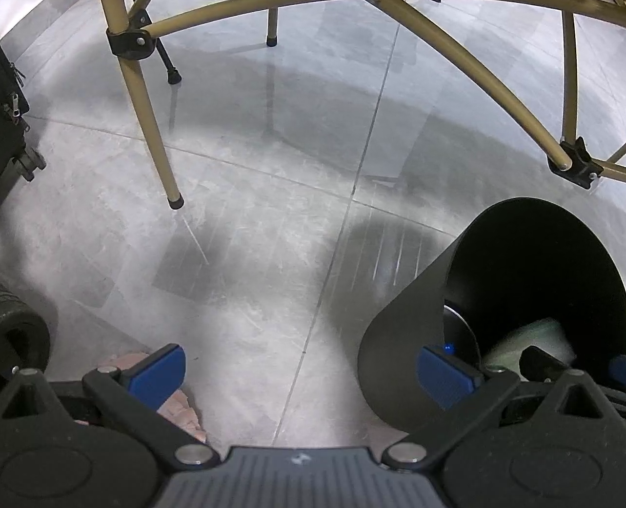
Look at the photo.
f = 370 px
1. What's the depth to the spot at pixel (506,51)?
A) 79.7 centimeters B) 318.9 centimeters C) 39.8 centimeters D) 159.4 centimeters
A
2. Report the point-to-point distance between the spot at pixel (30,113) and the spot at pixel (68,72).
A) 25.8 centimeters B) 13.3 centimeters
B
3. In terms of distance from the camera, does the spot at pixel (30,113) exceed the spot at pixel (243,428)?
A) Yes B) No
A
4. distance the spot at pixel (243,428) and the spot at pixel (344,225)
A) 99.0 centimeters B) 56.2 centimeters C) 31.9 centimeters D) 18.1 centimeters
C
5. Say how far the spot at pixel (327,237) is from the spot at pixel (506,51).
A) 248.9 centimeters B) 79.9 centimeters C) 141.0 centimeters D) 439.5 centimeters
B
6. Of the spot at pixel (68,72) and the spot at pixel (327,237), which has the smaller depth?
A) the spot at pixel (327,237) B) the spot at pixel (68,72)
A
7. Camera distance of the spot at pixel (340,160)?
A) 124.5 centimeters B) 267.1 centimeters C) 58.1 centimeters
C
